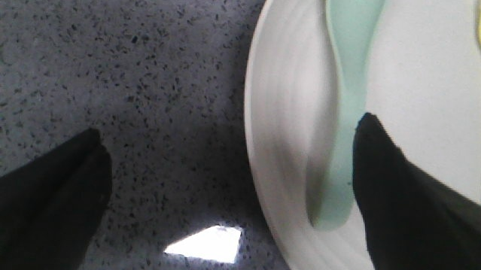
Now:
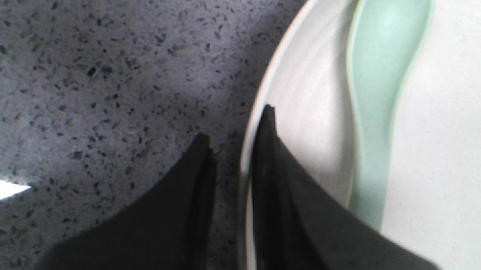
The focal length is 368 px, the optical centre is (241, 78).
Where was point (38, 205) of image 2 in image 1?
[105, 134]
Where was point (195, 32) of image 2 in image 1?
[206, 6]
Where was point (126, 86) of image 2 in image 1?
[159, 49]
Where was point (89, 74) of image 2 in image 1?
[133, 42]
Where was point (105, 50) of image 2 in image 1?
[142, 24]
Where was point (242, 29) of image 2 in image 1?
[242, 2]
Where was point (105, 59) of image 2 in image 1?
[143, 31]
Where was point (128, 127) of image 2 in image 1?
[163, 78]
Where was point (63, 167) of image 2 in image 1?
[120, 107]
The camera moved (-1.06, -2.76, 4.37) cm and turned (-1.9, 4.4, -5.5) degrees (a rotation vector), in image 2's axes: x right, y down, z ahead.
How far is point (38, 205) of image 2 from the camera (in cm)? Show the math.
In image 1: (105, 134)
Lens distortion: small
Without the rotation = (105, 134) rotated by (1.9, -4.4, 5.5) degrees = (68, 108)
Parallax in y = 108 - 205 = -97 px
Pixels from centre = 108 - 78 = 30 px
Depth = (focal length * move down - pixels from centre * move ahead) / parallax = (368 * (-2.76) - 30 * 4.37) / (-97) = (-1015.68 - 131.1) / (-97) = -1146.78 / (-97) = 11.8 cm
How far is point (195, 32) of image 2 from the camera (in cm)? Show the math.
In image 1: (206, 6)
Lens distortion: small
Without the rotation = (206, 6) rotated by (1.9, -4.4, 5.5) degrees = (185, -12)
Parallax in y = -12 - 32 = -44 px
Pixels from centre = -12 - 78 = -90 px
Depth = (focal length * move down - pixels from centre * move ahead) / parallax = (368 * (-2.76) - (-90) * 4.37) / (-44) = (-1015.68 - (-393.3)) / (-44) = -622.38 / (-44) = 14.1 cm
